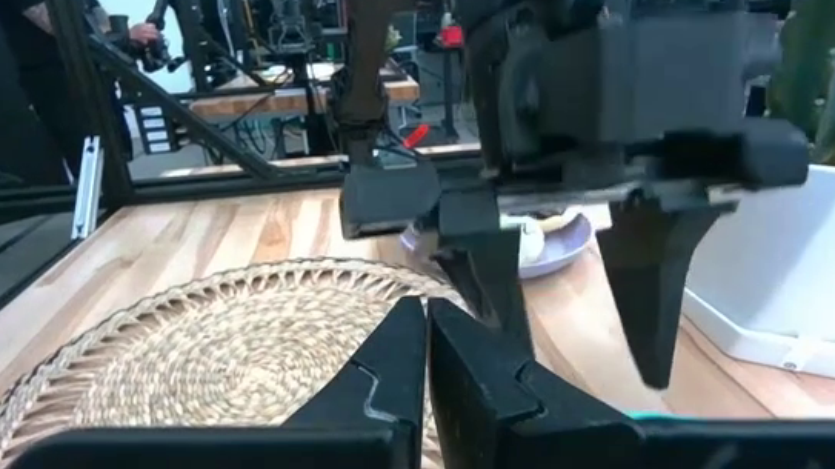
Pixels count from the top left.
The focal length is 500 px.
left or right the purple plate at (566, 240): Right
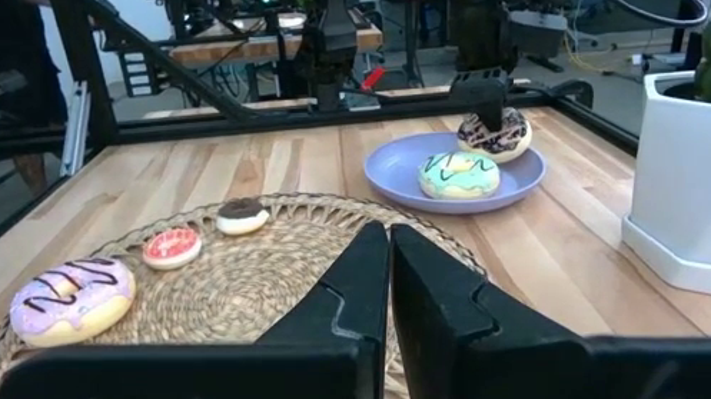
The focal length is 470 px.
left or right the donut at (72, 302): Left
